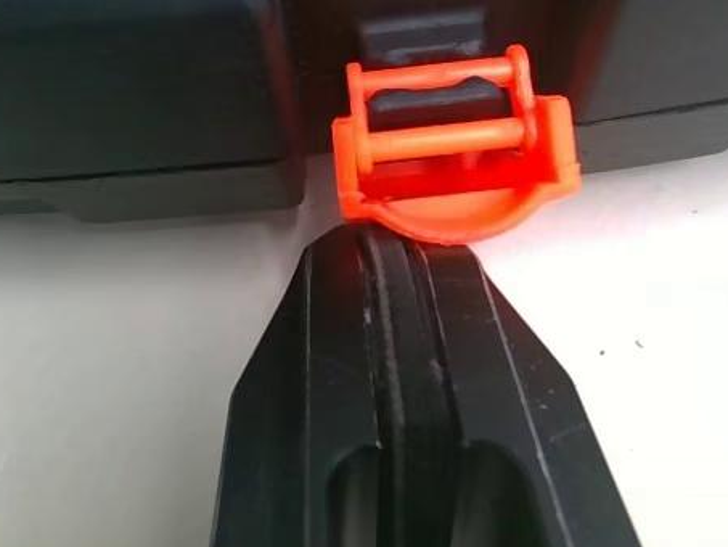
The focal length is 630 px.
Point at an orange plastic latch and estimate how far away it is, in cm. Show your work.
Position in the image: (455, 155)
Edges: (334, 161), (574, 135)
Apparent span = √((574 − 334)² + (161 − 135)²) = 241 px
Actual span ≈ 2.6 cm
Depth = focal length × actual span ÷ apparent span = 630 × 2.6 ÷ 241 = 6.8 cm
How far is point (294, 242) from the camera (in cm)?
10.6
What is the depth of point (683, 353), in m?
0.101
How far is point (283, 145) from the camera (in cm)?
7.8
